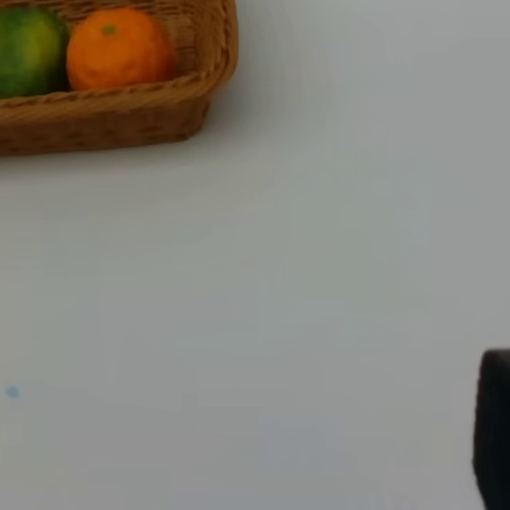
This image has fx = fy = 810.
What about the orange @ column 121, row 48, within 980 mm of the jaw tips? Yes.
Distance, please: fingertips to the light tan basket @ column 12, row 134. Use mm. 434
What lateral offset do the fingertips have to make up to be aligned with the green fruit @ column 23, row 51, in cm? left: 10.1
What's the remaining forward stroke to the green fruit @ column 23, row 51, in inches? 17.1
